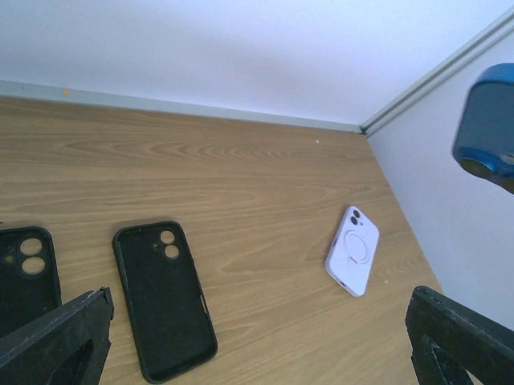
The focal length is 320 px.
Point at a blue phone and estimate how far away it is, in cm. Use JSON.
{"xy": [484, 138], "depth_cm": 12.0}
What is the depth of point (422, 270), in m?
0.600
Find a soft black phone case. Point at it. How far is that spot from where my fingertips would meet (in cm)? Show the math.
Where the fingertips would meet: pixel (258, 308), depth ≈ 9.5 cm
Soft black phone case: pixel (170, 320), depth ≈ 31.4 cm
Ahead = object depth - fingertip depth = 31.4 - 9.5 = 21.9 cm
Right of the fingertips ≈ -8.6 cm
Down from the fingertips ≈ 9.1 cm
Distance = sqrt(ahead^2 + right^2 + down^2) = sqrt(21.9^2 + (-8.6)^2 + 9.1^2) = 25.2 cm
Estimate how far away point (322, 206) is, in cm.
52.7
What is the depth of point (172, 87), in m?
0.440
